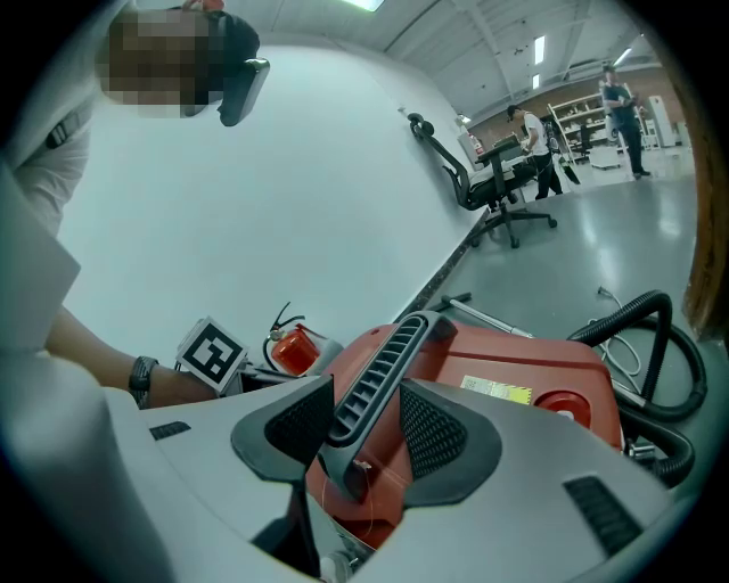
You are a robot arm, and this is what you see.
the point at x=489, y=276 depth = 87.4 cm
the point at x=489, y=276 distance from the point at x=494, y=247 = 40.5 cm
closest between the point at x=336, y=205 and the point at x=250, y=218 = the point at x=250, y=218
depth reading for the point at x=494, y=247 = 108.9 cm
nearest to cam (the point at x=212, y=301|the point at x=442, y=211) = the point at x=212, y=301
